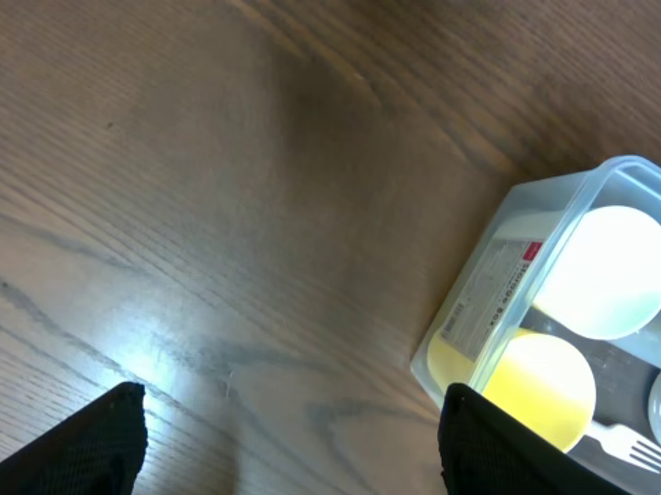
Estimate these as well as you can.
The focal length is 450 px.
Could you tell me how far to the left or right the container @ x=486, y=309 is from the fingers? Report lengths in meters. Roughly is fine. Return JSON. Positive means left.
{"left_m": -0.12}
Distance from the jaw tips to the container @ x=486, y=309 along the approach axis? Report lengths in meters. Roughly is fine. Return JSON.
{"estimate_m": 0.15}
